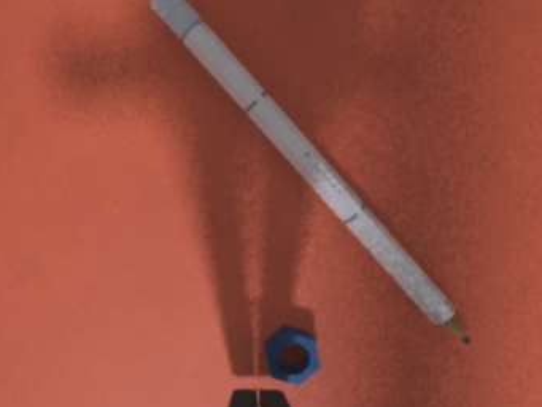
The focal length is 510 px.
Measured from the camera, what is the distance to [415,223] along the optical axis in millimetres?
168

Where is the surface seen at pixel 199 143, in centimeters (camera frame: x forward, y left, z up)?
(15.8, 2.3, 1.8)

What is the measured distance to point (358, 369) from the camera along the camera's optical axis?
17.0cm

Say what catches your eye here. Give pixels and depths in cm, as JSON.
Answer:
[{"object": "nut", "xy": [298, 368], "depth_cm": 16.4}, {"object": "pencil", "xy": [304, 156], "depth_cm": 15.4}]

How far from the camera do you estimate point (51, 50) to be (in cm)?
15.2

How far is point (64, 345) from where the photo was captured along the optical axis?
15.9 cm

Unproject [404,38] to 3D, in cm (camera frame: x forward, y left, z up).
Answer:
(16.3, -3.9, 4.9)

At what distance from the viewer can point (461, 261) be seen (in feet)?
0.56

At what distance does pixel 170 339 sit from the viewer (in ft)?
0.53

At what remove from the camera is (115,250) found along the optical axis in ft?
0.52

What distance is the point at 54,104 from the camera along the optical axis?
153mm
